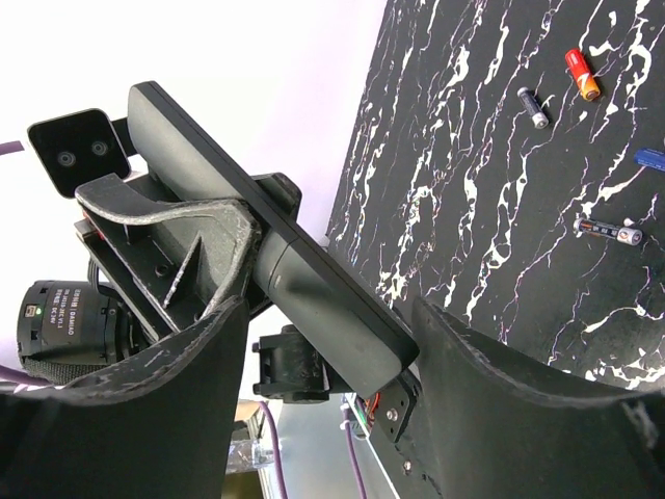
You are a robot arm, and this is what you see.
what's the forward distance to the battery seen at x=624, y=234 from the fingertips along the tool axis ~3.7 inches
In the left-right direction, how far is the battery seen at x=624, y=234 from the fingers? 7.4 inches to the right
